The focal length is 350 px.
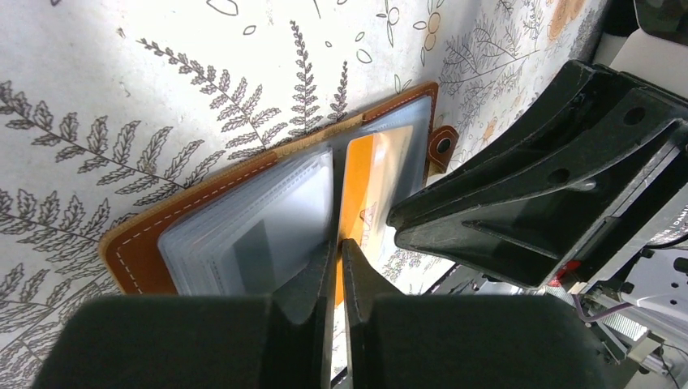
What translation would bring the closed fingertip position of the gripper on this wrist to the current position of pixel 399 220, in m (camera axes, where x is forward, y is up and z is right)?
(0.034, 0.007, 0.030)

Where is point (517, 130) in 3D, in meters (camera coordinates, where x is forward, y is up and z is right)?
(0.176, 0.035, 0.087)

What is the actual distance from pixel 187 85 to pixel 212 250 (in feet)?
0.146

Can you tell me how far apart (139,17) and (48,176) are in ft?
0.133

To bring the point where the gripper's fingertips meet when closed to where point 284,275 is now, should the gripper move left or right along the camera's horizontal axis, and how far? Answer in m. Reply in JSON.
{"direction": "left", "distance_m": 0.020}

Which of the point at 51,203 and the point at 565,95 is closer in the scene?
the point at 51,203

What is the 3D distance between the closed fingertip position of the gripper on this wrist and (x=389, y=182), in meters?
0.041

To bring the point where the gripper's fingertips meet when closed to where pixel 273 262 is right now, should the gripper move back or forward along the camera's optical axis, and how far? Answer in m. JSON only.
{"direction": "back", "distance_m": 0.029}

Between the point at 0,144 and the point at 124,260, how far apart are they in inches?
1.46

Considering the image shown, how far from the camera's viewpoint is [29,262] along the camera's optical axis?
81 millimetres

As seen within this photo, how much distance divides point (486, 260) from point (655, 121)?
92 millimetres

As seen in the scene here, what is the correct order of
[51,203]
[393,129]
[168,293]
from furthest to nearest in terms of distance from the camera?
1. [393,129]
2. [168,293]
3. [51,203]

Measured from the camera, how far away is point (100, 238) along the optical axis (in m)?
0.090

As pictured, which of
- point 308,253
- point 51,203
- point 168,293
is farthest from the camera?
point 308,253

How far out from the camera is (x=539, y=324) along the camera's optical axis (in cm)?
3.2

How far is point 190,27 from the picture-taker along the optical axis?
0.278ft

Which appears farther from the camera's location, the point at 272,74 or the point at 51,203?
the point at 272,74

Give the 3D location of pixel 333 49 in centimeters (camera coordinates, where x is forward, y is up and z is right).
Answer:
(12.0, 5.2, -0.4)

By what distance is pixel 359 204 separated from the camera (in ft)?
0.506

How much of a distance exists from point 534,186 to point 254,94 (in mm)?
121

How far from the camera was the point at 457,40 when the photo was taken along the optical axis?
178mm

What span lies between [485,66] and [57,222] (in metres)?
0.224

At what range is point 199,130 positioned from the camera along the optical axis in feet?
0.320

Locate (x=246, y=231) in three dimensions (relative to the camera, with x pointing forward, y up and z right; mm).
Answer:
(107, -10, -31)

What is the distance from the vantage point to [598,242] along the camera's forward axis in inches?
6.49

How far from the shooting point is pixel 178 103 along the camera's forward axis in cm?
9.0

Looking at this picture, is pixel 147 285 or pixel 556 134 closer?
pixel 147 285
